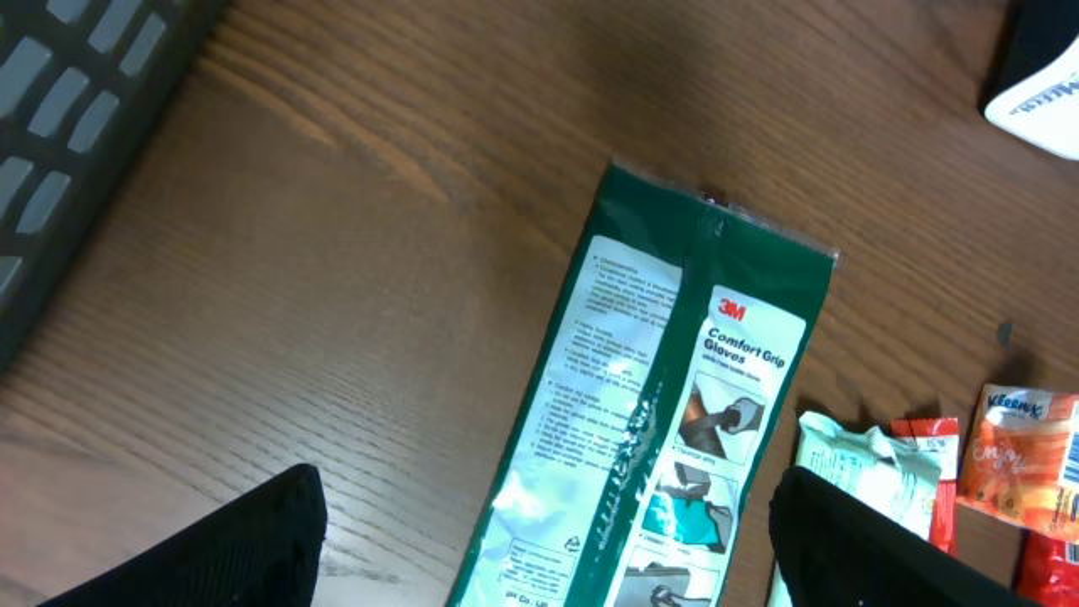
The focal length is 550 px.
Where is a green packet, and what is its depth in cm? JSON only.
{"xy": [692, 300], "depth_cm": 28.8}
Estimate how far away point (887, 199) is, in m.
0.33
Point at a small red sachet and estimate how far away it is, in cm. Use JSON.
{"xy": [931, 435], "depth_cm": 30.8}
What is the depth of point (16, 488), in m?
0.25
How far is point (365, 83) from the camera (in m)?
0.28
